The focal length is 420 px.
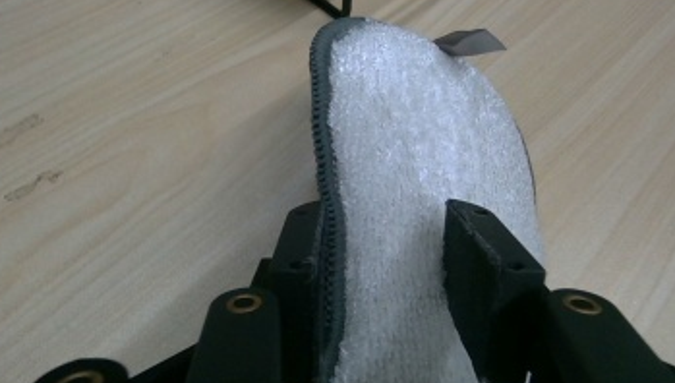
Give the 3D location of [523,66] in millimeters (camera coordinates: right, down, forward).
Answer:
(86, -58, 194)

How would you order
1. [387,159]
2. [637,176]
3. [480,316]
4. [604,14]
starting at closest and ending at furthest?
[480,316] → [387,159] → [637,176] → [604,14]

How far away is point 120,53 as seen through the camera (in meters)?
0.180

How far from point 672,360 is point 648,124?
10.3 cm

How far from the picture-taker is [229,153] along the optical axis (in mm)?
162

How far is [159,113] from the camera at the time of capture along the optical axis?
0.550 ft

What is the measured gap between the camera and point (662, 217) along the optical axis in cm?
16.3

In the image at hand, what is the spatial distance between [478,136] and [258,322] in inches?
4.80

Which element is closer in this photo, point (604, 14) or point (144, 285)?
point (144, 285)

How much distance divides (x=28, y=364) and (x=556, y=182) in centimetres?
19.3

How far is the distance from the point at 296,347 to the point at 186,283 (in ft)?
0.248

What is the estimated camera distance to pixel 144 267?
0.140m

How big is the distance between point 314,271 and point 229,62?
133 millimetres

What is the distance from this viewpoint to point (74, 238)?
0.142m

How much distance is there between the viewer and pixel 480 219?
0.300 ft

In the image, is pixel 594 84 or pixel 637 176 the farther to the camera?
pixel 594 84

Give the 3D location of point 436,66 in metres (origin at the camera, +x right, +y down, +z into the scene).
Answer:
(0.039, -0.049, 0.165)

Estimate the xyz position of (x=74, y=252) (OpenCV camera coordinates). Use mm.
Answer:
(-87, 20, 140)

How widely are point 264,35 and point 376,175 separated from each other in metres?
0.105

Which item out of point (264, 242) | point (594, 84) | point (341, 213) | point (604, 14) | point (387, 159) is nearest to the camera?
point (341, 213)

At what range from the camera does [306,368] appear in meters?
0.077

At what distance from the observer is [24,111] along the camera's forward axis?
6.45 inches

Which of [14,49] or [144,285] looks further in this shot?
[14,49]
